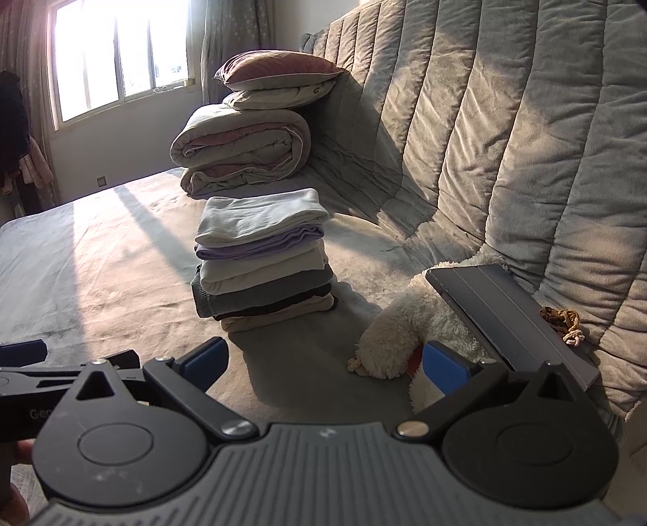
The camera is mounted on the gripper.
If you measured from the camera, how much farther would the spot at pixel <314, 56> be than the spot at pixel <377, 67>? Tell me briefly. By about 17.7 cm.
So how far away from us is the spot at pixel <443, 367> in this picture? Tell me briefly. Approximately 10.2 cm.
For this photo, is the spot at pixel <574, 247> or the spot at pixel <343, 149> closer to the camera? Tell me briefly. I'd say the spot at pixel <574, 247>.
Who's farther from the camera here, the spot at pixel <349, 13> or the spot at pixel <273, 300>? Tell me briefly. My answer is the spot at pixel <349, 13>.
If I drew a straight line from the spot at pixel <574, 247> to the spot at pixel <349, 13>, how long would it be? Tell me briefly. roughly 112.7 cm
